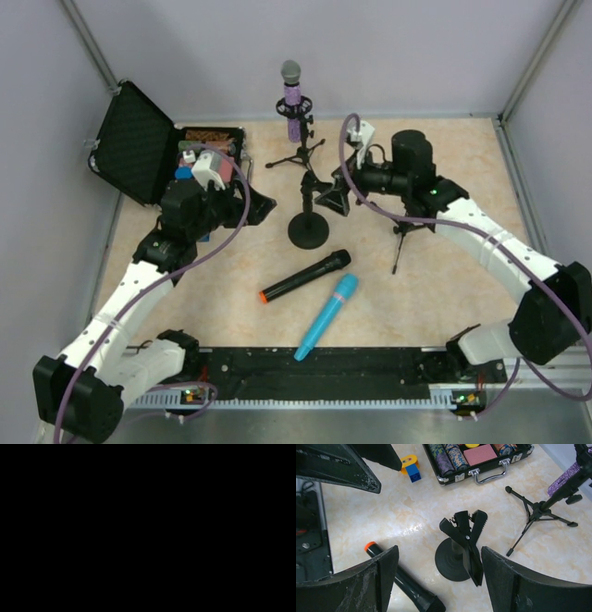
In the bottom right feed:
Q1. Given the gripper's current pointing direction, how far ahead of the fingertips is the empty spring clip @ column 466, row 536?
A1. roughly 1.5 centimetres

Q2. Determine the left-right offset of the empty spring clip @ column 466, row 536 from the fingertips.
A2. 2.7 centimetres to the right

